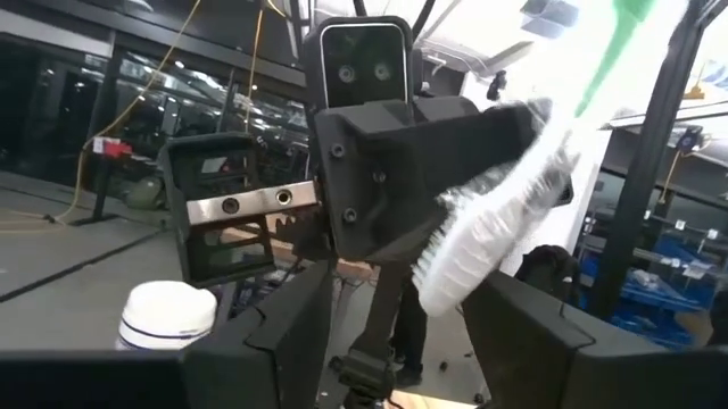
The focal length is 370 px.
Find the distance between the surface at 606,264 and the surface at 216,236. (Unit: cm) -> 67.8 centimetres
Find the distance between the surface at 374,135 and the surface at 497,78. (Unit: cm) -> 489.5 centimetres
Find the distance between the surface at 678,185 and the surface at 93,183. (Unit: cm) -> 716.6 centimetres
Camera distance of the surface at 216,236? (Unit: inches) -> 5.6 inches
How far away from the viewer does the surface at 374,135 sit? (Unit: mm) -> 127 millimetres
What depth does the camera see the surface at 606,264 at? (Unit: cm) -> 62.5 centimetres
